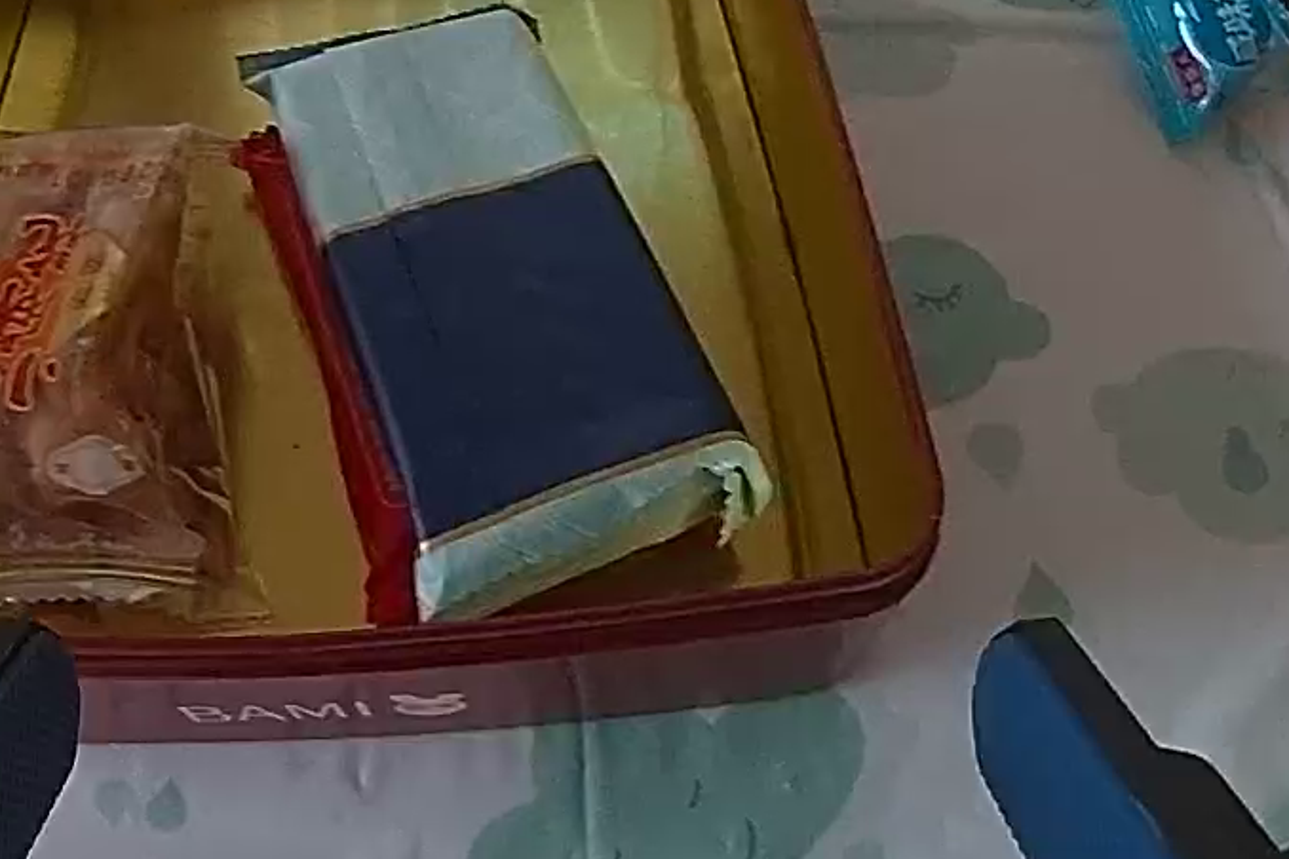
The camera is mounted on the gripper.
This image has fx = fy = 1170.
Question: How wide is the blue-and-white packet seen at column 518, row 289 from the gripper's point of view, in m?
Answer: roughly 0.052 m

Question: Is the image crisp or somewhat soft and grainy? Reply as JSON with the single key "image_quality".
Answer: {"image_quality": "somewhat soft and grainy"}

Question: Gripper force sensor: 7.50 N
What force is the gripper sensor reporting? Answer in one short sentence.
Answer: The gripper force sensor reports 7.50 N.

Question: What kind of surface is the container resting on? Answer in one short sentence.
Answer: It rests on a pale covering printed with green cartoon animal faces and drops.

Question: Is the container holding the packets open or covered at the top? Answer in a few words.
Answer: Open at the top

